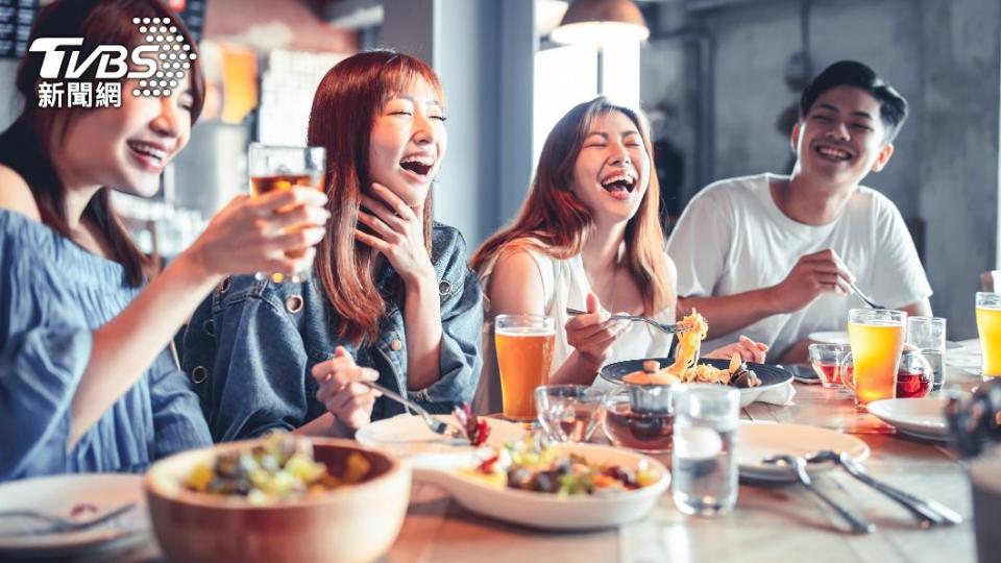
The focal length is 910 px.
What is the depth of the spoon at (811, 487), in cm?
121.9
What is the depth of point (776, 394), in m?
1.826
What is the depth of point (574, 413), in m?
1.422
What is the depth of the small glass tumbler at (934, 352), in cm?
205.3
